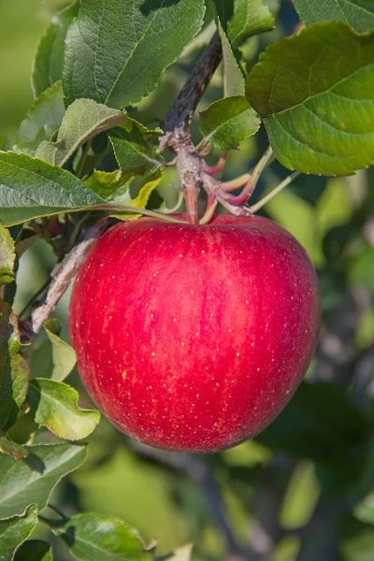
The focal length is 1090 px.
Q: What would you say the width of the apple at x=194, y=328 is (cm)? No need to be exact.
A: About 8 cm
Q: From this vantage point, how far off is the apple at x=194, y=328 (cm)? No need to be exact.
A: About 34 cm
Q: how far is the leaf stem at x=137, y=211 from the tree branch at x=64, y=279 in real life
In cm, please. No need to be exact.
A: About 4 cm
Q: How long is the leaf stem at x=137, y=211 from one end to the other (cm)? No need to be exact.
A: About 3 cm
